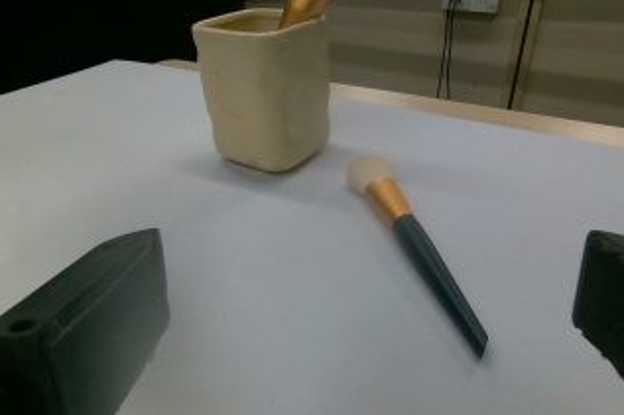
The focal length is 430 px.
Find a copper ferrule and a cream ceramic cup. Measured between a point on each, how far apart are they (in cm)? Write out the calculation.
Copper ferrule: at (306, 4), depth ~ 30.7 cm
Cream ceramic cup: at (264, 63), depth ~ 28.7 cm
Gap in the image plane ~ 5.7 cm
Depth gap = 30.7 - 28.7 = 2.0 cm
Straight-line distance = sqrt(gap in the image plane**2 + depth gap**2) = sqrt(5.7**2 + 2.0**2) = 6.0 cm
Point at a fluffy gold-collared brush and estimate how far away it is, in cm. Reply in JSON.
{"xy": [371, 181], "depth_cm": 30.2}
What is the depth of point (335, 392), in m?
0.186
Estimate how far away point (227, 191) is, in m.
0.326
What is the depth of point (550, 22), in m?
1.291
